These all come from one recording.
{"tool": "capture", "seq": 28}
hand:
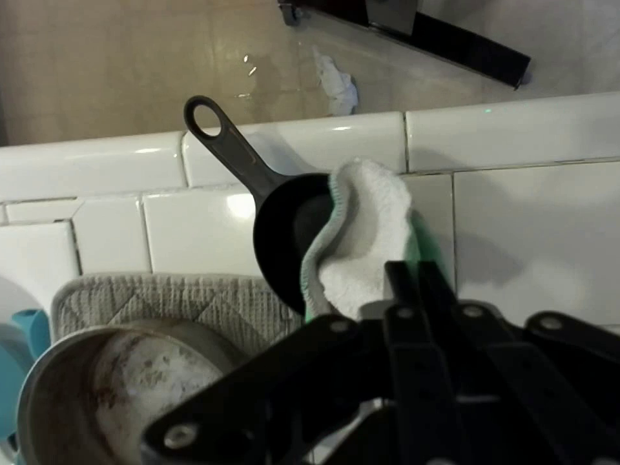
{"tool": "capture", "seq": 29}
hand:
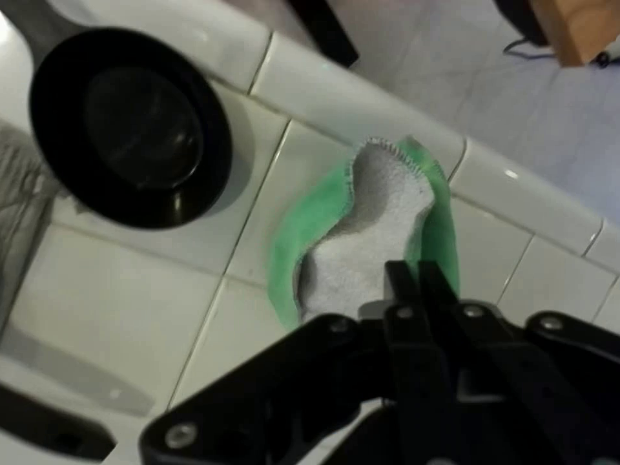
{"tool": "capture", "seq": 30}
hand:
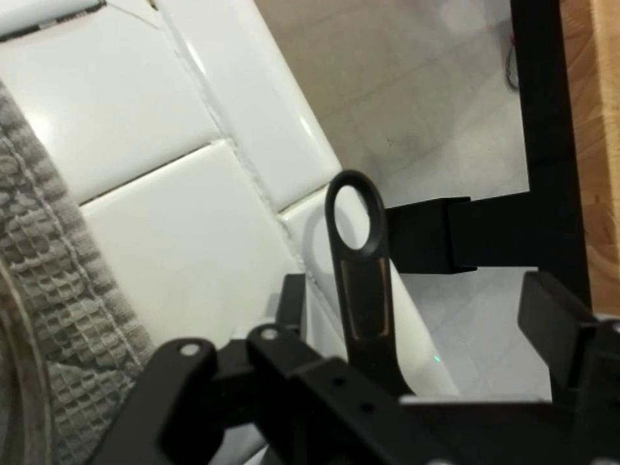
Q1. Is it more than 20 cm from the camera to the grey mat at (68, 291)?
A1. No.

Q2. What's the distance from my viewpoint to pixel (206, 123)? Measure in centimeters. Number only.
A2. 18.4

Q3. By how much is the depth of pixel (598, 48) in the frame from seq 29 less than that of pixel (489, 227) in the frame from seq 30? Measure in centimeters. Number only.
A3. 10.7

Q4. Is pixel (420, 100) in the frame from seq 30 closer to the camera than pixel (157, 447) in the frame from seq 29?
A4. No.

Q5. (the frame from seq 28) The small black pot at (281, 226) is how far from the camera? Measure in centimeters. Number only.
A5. 32.6

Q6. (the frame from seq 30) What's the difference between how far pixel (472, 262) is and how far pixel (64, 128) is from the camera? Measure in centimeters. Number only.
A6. 41.1

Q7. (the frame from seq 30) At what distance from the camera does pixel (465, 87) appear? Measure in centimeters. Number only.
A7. 151.0

